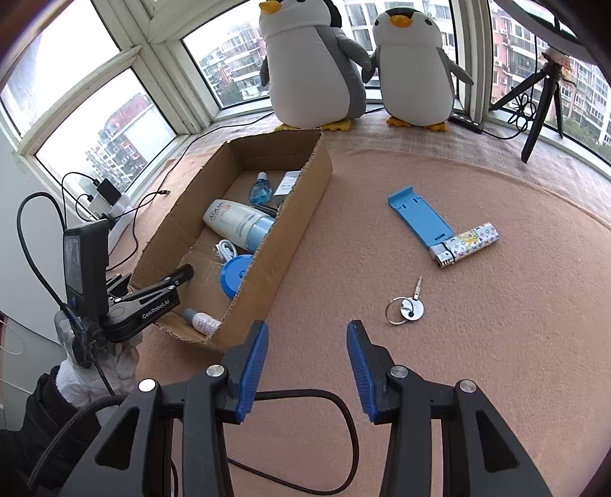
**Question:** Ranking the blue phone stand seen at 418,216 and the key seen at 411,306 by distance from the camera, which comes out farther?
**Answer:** blue phone stand

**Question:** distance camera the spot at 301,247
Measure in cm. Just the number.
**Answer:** 24.8

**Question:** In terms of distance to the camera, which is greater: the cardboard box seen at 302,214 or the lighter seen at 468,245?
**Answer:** cardboard box

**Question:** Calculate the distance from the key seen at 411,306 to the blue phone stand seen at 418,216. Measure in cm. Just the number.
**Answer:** 9.8

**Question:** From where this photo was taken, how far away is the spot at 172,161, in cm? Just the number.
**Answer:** 51.6

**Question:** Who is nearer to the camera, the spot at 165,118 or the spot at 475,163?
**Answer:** spot at 475,163

